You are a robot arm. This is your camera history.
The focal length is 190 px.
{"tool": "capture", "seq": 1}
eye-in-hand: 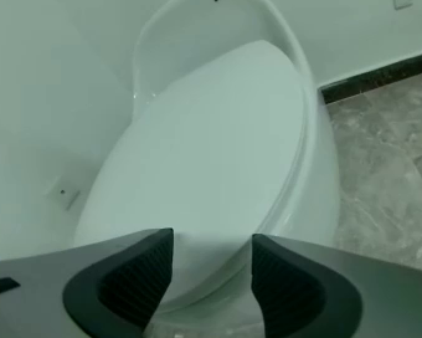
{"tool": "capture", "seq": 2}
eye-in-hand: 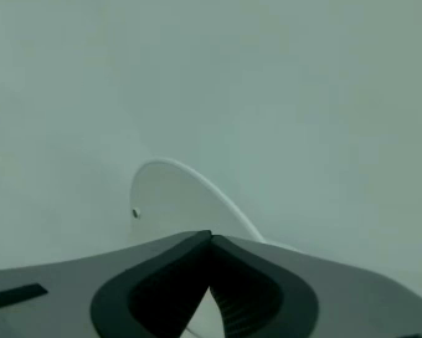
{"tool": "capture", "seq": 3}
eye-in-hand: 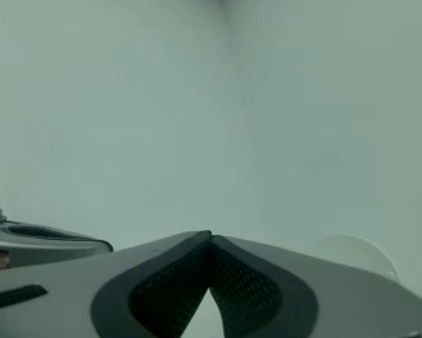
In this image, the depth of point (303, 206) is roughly 777 millimetres.
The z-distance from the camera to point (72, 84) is 561 millimetres.
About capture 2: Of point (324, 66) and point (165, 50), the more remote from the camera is point (165, 50).
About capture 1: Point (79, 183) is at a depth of 604 millimetres.
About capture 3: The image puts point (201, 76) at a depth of 869 millimetres.
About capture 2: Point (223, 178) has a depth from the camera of 542 millimetres.
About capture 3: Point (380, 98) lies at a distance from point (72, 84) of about 1084 millimetres.
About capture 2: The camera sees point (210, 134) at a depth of 493 millimetres.
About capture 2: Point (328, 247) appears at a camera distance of 427 millimetres.
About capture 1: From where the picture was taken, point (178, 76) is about 399 millimetres away.
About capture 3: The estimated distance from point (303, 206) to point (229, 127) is 523 millimetres.
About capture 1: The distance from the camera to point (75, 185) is 582 millimetres.
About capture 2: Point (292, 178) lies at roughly 401 millimetres from the camera.
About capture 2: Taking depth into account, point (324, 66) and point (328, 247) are 433 millimetres apart.
